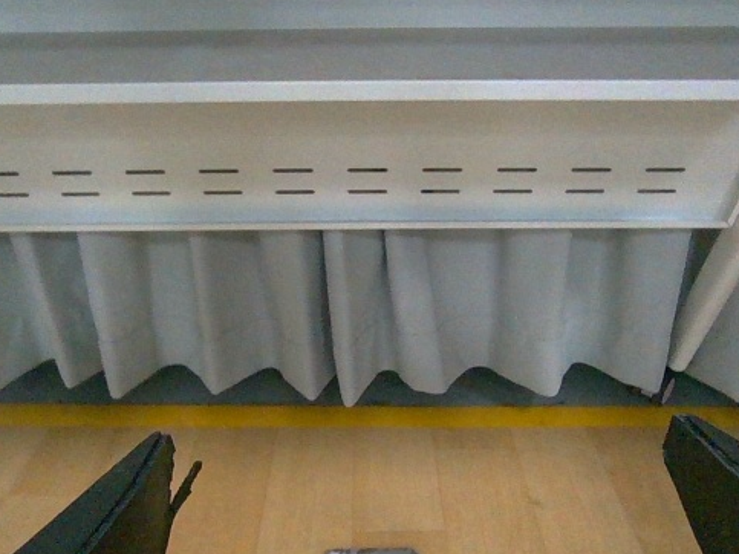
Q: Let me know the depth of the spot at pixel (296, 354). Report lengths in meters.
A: 0.903 meters.
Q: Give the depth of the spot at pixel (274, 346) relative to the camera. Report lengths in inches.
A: Its depth is about 37.6 inches.
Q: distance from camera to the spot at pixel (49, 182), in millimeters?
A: Roughly 771 millimeters.
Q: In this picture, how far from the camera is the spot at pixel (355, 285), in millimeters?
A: I'd estimate 842 millimeters.
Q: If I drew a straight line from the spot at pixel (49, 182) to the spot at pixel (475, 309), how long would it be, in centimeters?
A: roughly 62.3 centimeters
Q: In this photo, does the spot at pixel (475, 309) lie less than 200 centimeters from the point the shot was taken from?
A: yes
